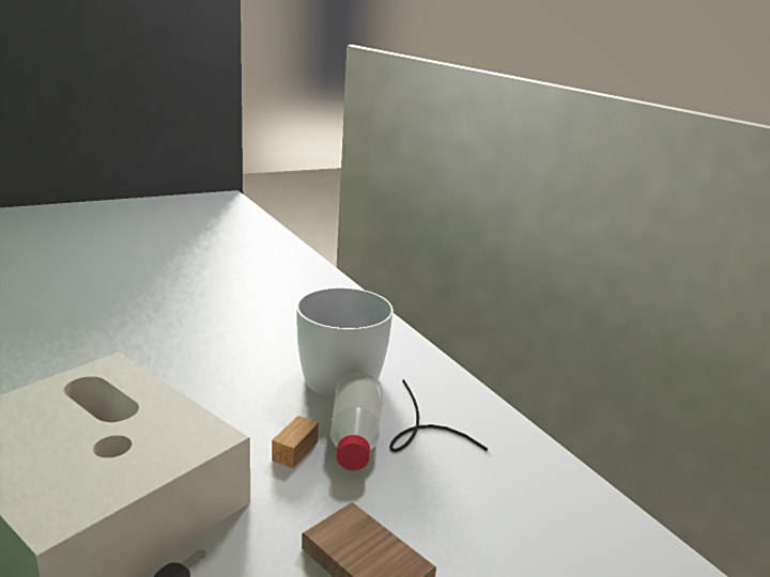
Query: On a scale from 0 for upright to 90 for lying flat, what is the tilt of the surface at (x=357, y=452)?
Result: 0°
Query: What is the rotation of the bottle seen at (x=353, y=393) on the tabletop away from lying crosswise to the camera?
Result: 90°
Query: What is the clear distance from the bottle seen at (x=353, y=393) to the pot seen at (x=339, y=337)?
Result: 11 millimeters
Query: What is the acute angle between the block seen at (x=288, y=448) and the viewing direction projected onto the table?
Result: 23°
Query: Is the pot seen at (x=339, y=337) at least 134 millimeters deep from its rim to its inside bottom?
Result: No
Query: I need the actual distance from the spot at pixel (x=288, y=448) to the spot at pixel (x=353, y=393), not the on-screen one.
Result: 85 millimeters
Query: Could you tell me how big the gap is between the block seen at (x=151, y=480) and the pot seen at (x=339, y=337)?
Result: 151 millimeters
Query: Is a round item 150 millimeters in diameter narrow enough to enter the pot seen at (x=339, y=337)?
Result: No
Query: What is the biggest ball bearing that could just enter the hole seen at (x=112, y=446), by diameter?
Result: 28 millimeters
